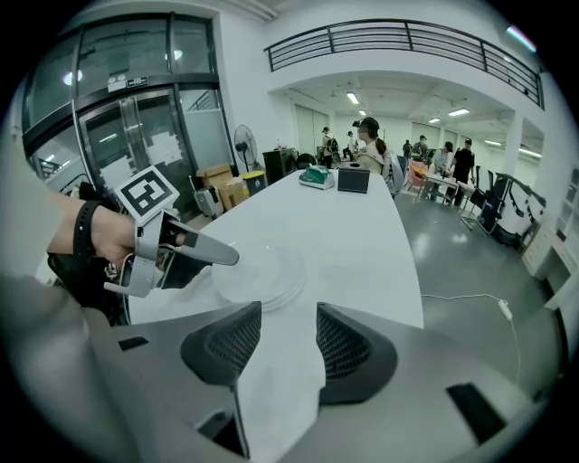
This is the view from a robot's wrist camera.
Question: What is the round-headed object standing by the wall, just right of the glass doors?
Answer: A standing fan.

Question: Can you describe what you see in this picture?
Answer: I see a long white table in a bright, high-ceilinged room, with a gripper's dark fingers in the foreground, a hand wearing a gripper-like device on the left, and several people in the background.

Question: depth of the spot at pixel (351, 118) relative to the spot at pixel (298, 118), how much more
Roughly is fine. Reply in plain English.
Answer: The difference in camera distance, the spot at pixel (351, 118) minus the spot at pixel (298, 118), is 3 feet.

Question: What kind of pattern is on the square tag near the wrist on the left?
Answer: It has a black-and-white blocky marker pattern.

Question: Camera-to-teal box at (317, 178) range? Roughly is fine. Reply in plain English.
Answer: In camera coordinates, the teal box at (317, 178) has a depth of 2 feet.

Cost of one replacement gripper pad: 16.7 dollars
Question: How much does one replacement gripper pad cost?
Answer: One replacement gripper pad costs 16.7 dollars.

